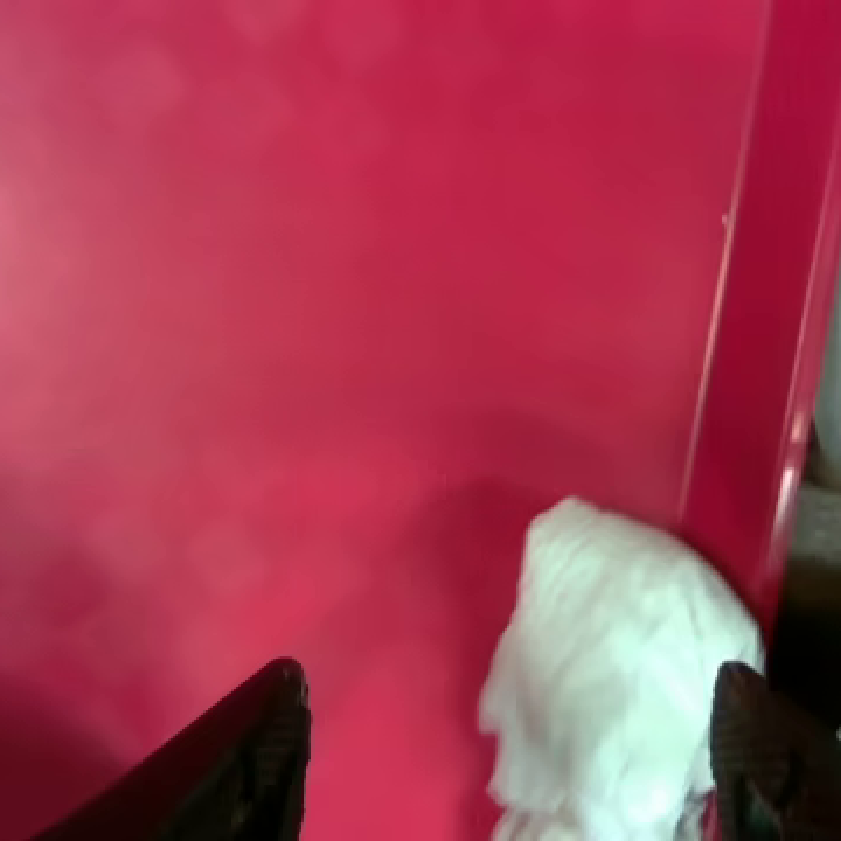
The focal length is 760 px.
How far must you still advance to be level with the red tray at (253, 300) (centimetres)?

6.0

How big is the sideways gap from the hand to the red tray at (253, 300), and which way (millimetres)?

46 to the left

